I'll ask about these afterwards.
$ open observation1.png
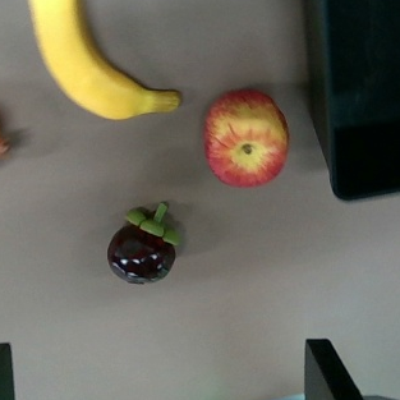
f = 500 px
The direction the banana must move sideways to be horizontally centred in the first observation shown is right.
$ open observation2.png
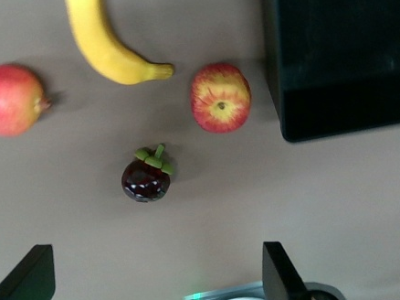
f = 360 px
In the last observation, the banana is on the left.
